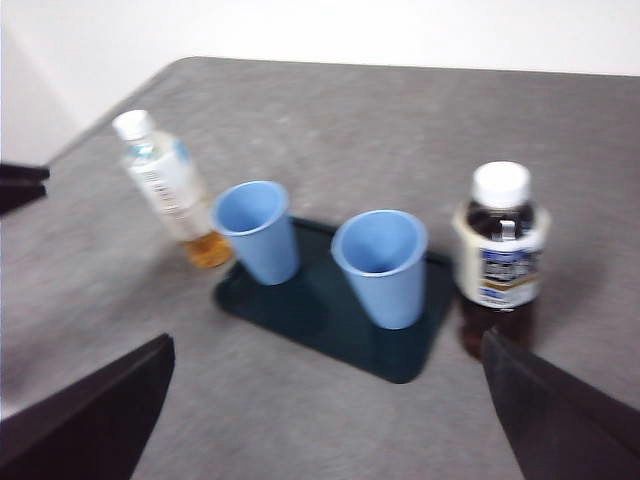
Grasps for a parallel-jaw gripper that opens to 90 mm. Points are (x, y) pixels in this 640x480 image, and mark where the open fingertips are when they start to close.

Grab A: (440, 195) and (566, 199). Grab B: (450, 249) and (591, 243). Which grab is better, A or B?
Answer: A

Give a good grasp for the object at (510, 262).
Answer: [[443, 200], [563, 213]]

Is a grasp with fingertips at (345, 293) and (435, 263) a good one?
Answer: No

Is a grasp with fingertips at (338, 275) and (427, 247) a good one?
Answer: Yes

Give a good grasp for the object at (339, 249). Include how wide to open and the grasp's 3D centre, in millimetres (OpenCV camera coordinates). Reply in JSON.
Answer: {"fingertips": [[337, 269], [429, 251]], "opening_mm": 90, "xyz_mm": [53, 21, 436]}

